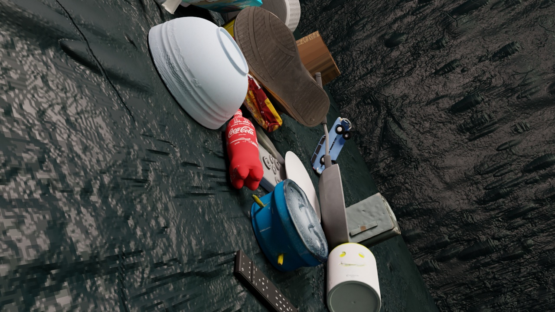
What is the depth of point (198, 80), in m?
0.475
